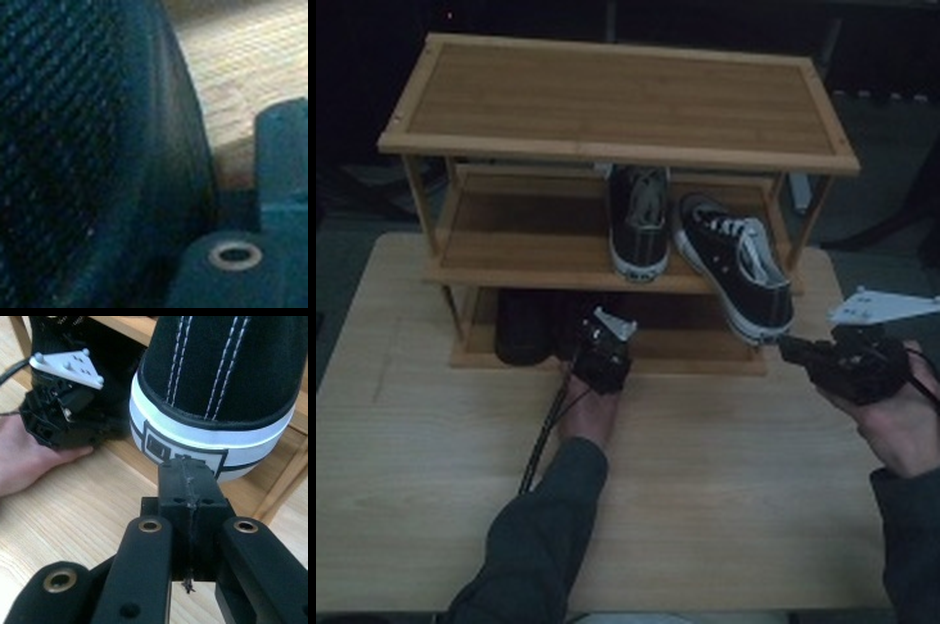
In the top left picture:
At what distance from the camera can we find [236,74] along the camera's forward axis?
0.131 m

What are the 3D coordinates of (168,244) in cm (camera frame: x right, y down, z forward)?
(0.2, 1.1, 8.0)

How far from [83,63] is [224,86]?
0.207 ft

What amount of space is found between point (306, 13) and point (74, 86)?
0.083 meters

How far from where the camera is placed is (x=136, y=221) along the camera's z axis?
71 mm

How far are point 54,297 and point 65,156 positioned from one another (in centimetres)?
1.4

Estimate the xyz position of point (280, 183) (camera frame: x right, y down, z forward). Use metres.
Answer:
(0.015, 0.003, 0.074)

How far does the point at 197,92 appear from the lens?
5.13 inches

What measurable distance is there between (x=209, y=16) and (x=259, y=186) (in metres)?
0.075

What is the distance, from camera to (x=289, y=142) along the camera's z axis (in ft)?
0.272

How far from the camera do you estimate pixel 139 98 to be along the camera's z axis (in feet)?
0.260

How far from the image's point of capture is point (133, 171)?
0.077m

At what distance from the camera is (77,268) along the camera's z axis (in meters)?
0.066

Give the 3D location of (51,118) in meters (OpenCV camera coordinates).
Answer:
(-0.010, -0.004, 0.067)

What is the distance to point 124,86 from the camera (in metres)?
0.077

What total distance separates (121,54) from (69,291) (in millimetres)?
29

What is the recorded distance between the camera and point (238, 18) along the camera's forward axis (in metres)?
0.139
